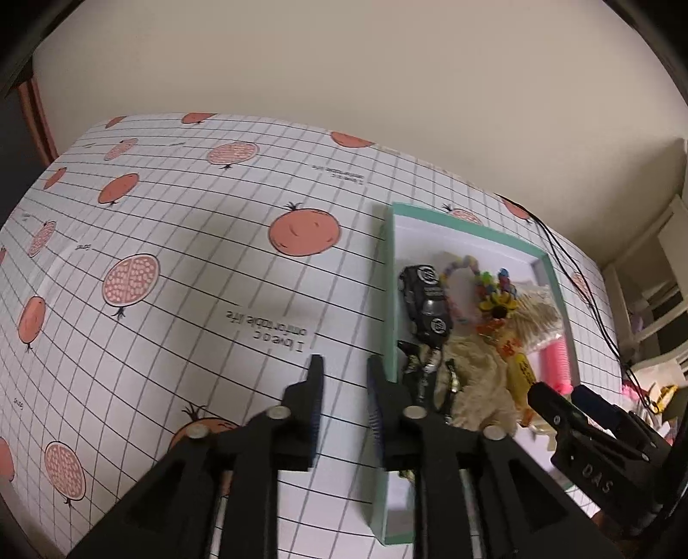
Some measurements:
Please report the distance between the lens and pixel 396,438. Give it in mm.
72 millimetres.
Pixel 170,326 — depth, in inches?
7.2 inches.
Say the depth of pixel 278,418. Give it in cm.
7.3 centimetres.
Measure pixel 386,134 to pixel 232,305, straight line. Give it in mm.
375 millimetres.
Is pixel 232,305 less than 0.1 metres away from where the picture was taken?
No.
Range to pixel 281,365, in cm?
18.8 centimetres.
